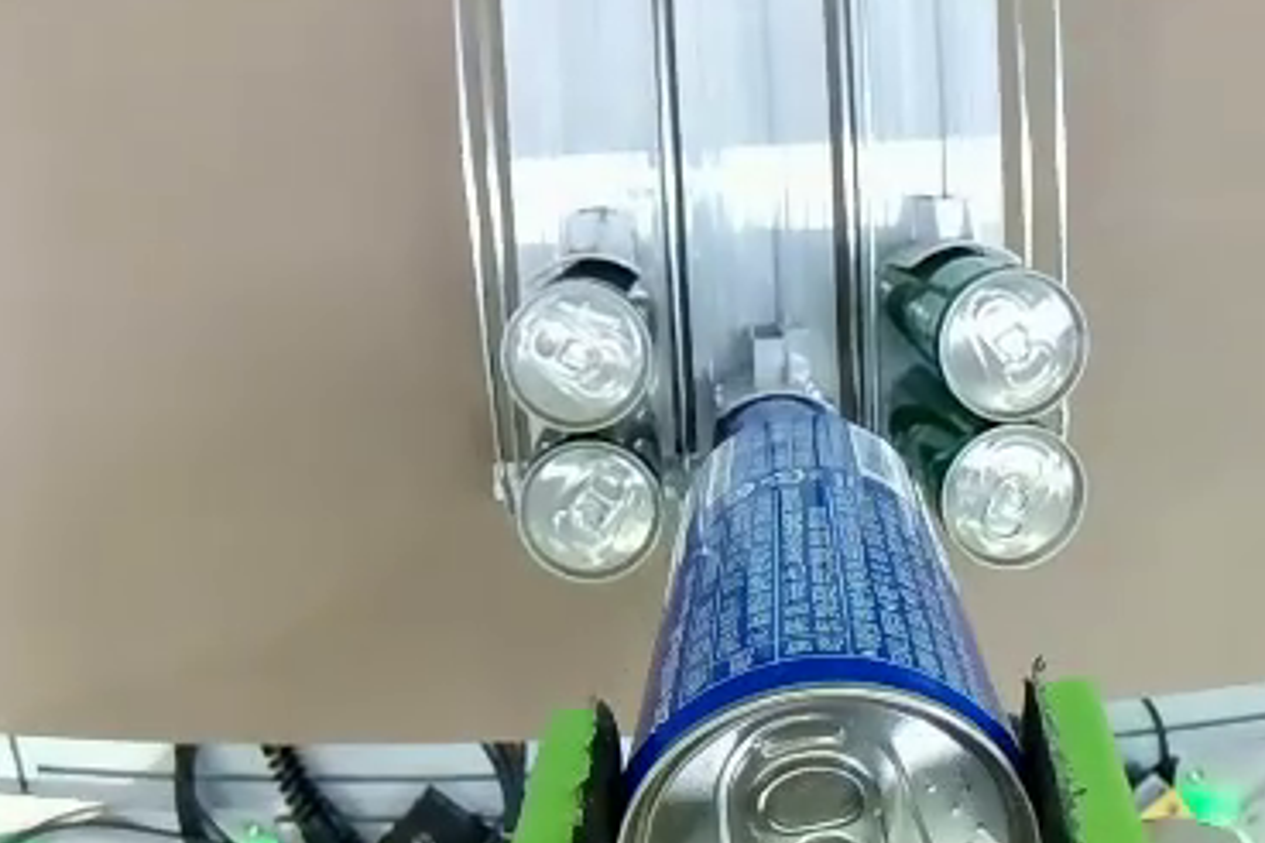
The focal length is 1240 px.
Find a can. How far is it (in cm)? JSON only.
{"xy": [985, 320], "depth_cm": 40.5}
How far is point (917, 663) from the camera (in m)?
0.143
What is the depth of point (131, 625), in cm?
56.6
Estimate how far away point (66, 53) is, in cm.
50.5
